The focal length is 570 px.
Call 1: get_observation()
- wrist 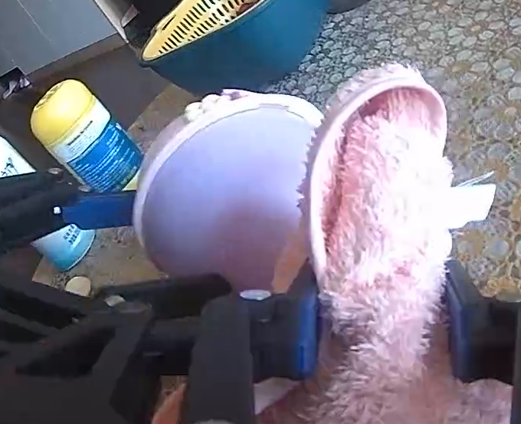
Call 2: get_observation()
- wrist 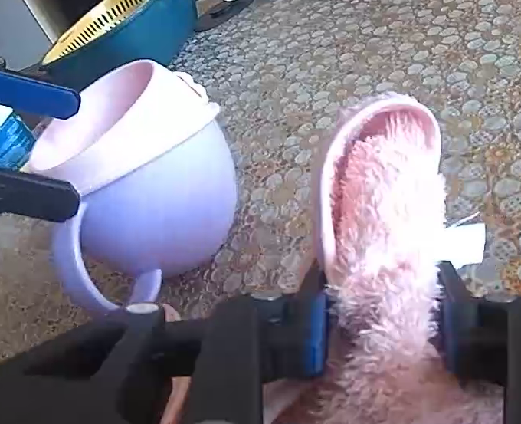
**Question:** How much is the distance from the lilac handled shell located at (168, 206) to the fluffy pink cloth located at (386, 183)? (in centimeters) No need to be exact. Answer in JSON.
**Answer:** {"answer_cm": 16}

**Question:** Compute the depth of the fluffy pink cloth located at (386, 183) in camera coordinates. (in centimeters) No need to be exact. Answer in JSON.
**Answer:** {"answer_cm": 13}

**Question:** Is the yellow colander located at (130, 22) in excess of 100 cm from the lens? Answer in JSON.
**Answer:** {"answer": false}

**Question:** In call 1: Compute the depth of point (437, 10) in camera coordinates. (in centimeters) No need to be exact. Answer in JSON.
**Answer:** {"answer_cm": 42}

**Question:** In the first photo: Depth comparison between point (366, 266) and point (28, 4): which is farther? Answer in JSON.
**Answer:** {"answer": "point (28, 4)"}

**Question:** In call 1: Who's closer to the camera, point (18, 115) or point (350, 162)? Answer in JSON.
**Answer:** {"answer": "point (350, 162)"}

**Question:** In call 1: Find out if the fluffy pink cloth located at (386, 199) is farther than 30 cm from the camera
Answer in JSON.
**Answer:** {"answer": false}

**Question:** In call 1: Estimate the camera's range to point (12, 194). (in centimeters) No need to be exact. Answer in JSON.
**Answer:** {"answer_cm": 28}

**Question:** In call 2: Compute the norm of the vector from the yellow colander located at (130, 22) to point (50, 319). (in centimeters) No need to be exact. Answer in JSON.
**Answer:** {"answer_cm": 29}

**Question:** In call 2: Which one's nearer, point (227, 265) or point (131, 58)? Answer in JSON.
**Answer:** {"answer": "point (227, 265)"}

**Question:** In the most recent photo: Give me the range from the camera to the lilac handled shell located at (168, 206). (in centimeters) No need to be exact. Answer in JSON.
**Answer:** {"answer_cm": 27}

